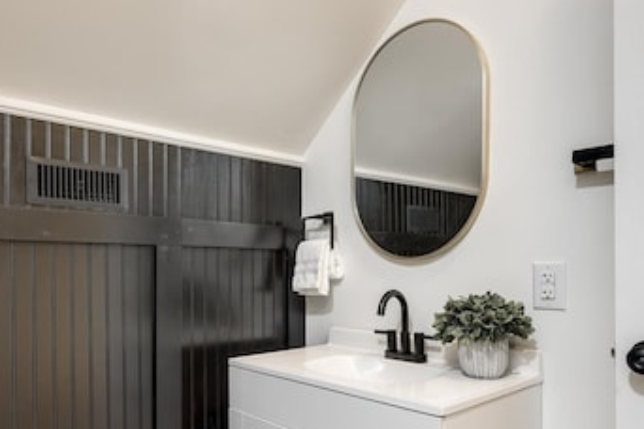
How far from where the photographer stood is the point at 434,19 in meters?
1.86

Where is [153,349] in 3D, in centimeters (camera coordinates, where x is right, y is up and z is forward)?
(-59, -47, 165)

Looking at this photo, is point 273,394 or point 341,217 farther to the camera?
point 341,217

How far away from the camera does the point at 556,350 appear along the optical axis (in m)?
1.48

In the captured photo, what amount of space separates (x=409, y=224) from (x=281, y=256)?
23.0 inches

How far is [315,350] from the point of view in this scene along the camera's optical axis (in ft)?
6.42

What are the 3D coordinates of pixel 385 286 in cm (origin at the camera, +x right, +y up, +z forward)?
(23, -28, 191)

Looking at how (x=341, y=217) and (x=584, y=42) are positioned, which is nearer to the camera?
(x=584, y=42)

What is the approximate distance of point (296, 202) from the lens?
224 centimetres

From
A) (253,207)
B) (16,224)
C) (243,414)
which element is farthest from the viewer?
(253,207)

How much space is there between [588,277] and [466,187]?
463mm

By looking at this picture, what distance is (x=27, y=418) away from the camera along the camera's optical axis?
134cm

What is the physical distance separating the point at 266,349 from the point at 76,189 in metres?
0.98

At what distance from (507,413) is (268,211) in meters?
1.18

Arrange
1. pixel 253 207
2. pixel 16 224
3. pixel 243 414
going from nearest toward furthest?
pixel 16 224 < pixel 243 414 < pixel 253 207

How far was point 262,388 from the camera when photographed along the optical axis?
5.25 ft

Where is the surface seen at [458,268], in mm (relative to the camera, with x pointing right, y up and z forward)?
(447, -188, 1718)

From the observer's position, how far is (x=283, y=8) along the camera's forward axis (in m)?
1.70

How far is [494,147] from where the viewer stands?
1.69 metres

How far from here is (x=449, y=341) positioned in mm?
1469

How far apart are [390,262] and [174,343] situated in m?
0.85

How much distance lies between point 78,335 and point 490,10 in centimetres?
166

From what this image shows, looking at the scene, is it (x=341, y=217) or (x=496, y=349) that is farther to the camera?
(x=341, y=217)
